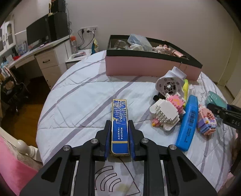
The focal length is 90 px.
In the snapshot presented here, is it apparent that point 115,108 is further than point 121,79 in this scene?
No

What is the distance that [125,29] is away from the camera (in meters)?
0.997

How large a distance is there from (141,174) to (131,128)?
5.6cm

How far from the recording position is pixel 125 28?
0.977m

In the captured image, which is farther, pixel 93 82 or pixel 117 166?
pixel 93 82

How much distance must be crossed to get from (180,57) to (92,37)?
3.979 ft

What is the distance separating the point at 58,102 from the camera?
0.460 ft

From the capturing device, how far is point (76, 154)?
62mm

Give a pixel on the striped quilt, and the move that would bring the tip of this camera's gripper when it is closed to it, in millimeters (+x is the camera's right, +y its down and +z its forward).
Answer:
[84, 96], offset (-57, -39, 20)

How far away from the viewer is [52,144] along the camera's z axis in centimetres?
9.0

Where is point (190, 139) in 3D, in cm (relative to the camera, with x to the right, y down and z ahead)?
(9.3, 5.2, 8.4)

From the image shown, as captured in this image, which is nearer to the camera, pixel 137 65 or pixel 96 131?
pixel 96 131

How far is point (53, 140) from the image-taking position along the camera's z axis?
9.4 cm

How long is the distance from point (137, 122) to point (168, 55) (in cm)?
16.1

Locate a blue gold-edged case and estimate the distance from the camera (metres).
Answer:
(120, 126), 0.103 metres

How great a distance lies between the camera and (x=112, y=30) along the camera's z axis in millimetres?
1002

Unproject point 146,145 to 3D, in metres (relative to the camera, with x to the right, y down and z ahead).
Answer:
(0.024, 0.039, 0.069)

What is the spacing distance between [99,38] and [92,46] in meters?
0.211

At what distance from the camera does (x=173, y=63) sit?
0.586 feet
